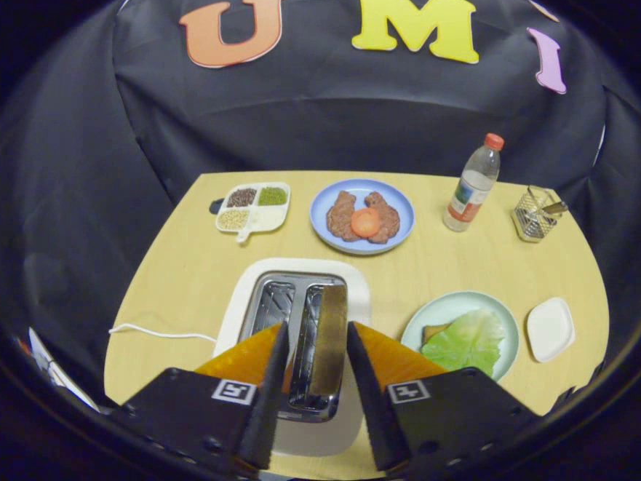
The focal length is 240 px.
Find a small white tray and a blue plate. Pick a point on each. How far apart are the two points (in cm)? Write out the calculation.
Small white tray: at (265, 217), depth: about 46.6 cm
Blue plate: at (359, 187), depth: about 52.2 cm
Gap across the image: about 21.5 cm
Depth gap = 52.2 - 46.6 = 5.6 cm
Straight-line distance = sqrt(gap across the image^2 + depth gap^2) = sqrt(21.5^2 + 5.6^2) = 22.2 cm
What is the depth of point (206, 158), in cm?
65.3
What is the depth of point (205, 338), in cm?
28.4
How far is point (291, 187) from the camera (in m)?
0.559
